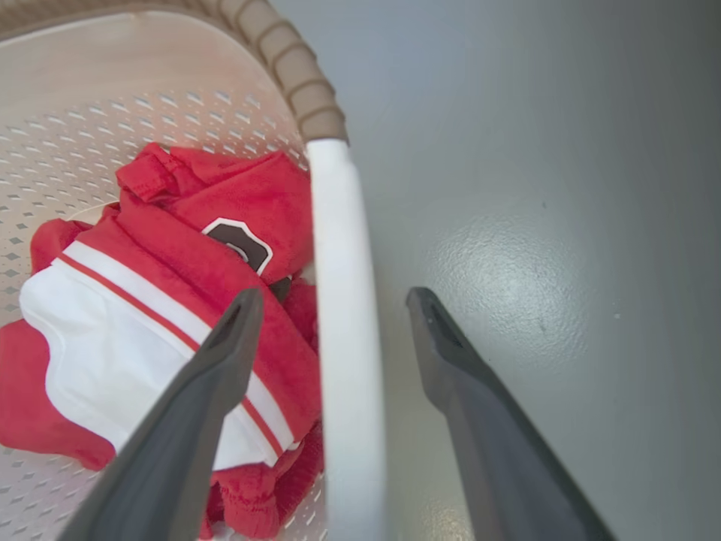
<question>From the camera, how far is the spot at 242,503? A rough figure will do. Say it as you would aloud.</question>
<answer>fifteen centimetres</answer>
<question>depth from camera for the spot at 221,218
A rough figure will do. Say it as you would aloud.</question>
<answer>fifteen centimetres</answer>
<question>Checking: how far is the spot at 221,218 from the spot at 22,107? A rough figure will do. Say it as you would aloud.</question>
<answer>ten centimetres</answer>
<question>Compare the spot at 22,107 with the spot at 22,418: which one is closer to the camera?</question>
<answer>the spot at 22,107</answer>
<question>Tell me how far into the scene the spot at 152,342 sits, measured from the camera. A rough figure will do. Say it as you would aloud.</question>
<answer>fourteen centimetres</answer>
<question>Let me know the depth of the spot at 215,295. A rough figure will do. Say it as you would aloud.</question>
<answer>fifteen centimetres</answer>
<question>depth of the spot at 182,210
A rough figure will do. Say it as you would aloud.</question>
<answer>fifteen centimetres</answer>
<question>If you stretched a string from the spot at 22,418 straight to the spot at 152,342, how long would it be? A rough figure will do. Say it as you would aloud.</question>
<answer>eleven centimetres</answer>
